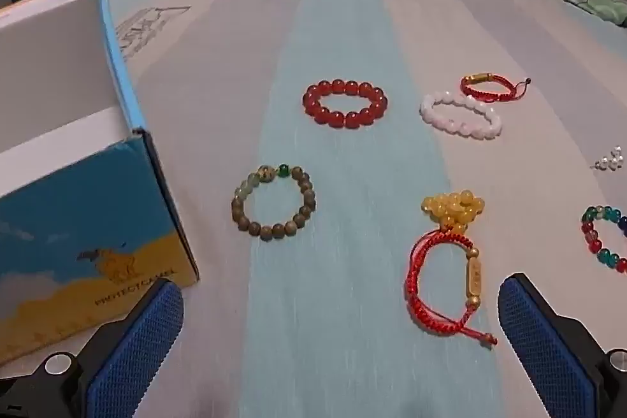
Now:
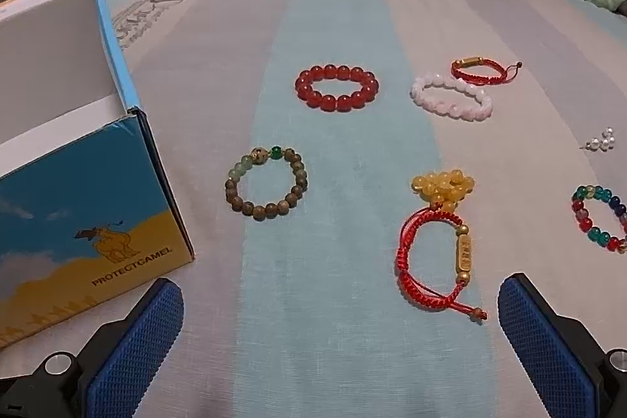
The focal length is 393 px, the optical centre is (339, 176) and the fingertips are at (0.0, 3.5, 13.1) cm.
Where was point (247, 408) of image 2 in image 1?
out of view
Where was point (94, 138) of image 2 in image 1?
[98, 159]
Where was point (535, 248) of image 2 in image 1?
[544, 268]
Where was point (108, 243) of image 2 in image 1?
[111, 264]
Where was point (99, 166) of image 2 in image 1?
[101, 189]
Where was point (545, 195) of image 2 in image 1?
[554, 217]
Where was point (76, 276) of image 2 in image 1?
[78, 297]
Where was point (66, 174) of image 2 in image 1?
[68, 197]
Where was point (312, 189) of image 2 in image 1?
[320, 210]
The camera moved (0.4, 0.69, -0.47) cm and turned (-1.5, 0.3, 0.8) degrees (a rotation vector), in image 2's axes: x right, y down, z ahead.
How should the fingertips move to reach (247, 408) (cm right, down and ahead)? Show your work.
In image 1: out of view, so can't triangulate
Depth ≈ 17.4 cm
Right of the camera ≈ -4.7 cm
Down from the camera ≈ 12.0 cm
From the fingertips = (right, down, depth) - fingertips = (-4.7, 12.0, 17.4) - (0.0, 3.5, 13.1) = (-4.7, 8.5, 4.3) cm
Between the fingers? no
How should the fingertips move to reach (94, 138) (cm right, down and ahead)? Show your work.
In image 1: (98, 159)
Lens distortion: too large to triangulate
Depth ≈ 13.9 cm
Right of the camera ≈ -10.1 cm
Down from the camera ≈ -1.6 cm
From the fingertips = (right, down, depth) - fingertips = (-10.1, -1.6, 13.9) - (0.0, 3.5, 13.1) = (-10.1, -5.1, 0.8) cm
Between the fingers? no
